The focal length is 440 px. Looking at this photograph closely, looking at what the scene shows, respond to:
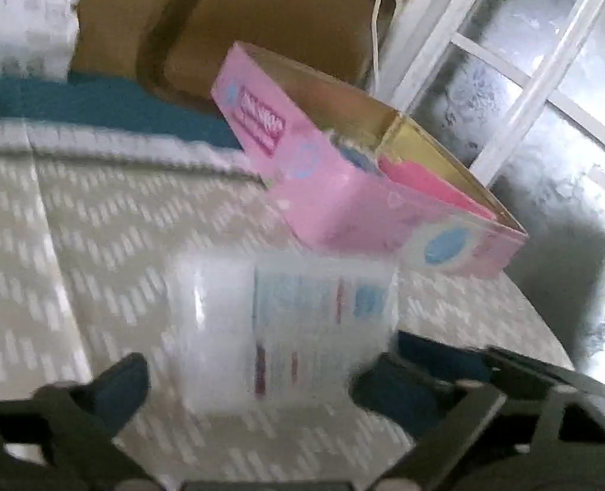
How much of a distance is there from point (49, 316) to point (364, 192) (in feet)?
0.678

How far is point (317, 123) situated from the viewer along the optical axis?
23.01 inches

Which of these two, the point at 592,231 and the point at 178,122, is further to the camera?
the point at 592,231

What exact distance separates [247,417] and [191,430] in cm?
2.7

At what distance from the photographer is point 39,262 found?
17.4cm

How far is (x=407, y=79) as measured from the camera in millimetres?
727

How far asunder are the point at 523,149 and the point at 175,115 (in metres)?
0.498

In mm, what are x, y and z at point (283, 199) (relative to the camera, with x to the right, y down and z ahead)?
(-14, -35, 332)

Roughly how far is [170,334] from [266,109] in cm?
24.7

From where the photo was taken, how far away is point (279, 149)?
0.348 m

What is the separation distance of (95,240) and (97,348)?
68 mm

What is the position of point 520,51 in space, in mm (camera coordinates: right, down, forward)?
(361, -315, 601)

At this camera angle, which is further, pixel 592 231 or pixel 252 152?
pixel 592 231

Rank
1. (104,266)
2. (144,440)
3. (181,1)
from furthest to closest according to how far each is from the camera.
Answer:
(181,1) → (104,266) → (144,440)

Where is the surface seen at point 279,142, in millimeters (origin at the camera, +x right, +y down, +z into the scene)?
(-18, -83, 347)

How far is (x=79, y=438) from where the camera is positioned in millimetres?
65

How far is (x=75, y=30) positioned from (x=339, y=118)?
37.2 centimetres

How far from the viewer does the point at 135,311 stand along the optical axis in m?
0.185

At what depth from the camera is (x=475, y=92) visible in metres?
0.669

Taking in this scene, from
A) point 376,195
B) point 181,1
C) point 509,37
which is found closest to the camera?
point 376,195

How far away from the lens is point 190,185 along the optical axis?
296mm

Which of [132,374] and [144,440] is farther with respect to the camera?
[144,440]

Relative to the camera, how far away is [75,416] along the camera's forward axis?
7.3 cm
